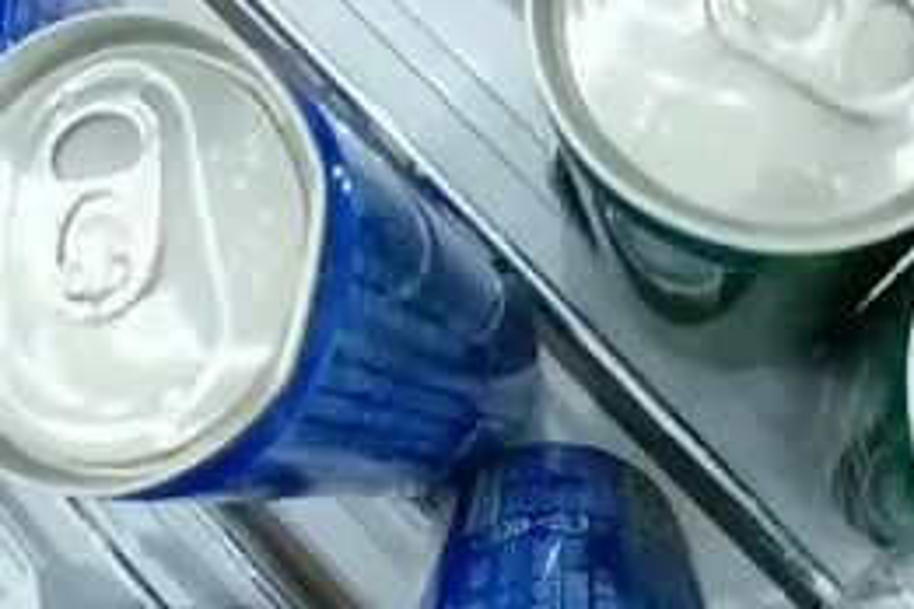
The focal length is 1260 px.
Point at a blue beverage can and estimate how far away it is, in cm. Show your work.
Pixel: (176, 288)
Endpoints: (217, 36), (217, 495)
Size in pixels = 495 - 36 = 459 px
Physical size ≈ 4.6 cm
Depth = focal length × physical size / size in pixels = 1260 × 4.6 / 459 = 12.6 cm
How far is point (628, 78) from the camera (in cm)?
12.2
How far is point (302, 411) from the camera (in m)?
0.12
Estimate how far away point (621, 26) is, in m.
0.12
